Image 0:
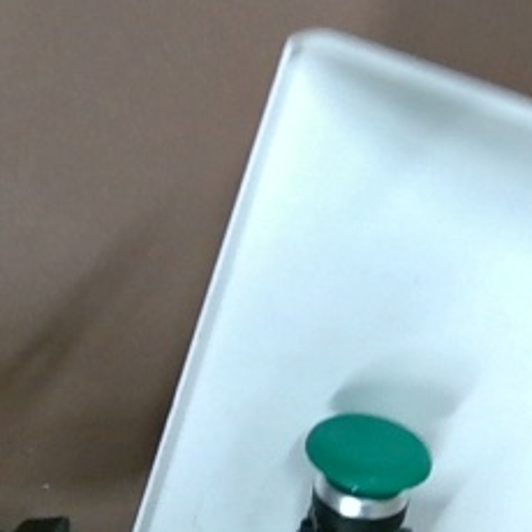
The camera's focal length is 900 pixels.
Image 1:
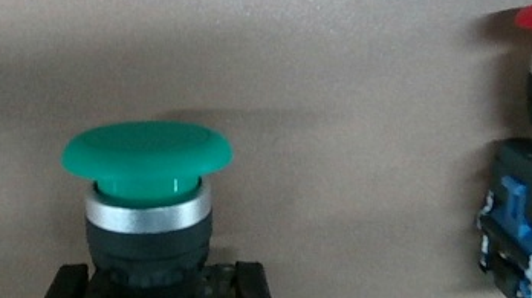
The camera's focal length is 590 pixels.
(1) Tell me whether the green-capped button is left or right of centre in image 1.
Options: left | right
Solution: left
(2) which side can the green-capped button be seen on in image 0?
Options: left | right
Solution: right
